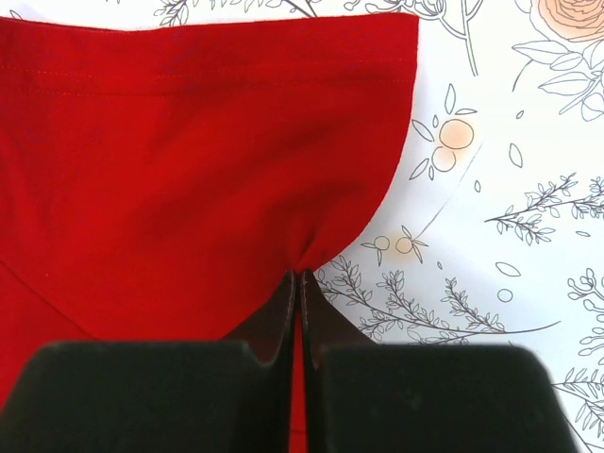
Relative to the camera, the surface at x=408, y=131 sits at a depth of 13.9 centimeters.
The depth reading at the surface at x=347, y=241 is 14.8 centimeters.
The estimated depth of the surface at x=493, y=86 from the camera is 13.4 centimeters.
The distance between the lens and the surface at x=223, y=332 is 16.1 centimeters.
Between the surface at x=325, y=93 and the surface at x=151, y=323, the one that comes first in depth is the surface at x=325, y=93.
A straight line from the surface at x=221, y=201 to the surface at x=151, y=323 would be 6.3 centimeters long.
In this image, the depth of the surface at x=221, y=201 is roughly 14.6 centimeters.
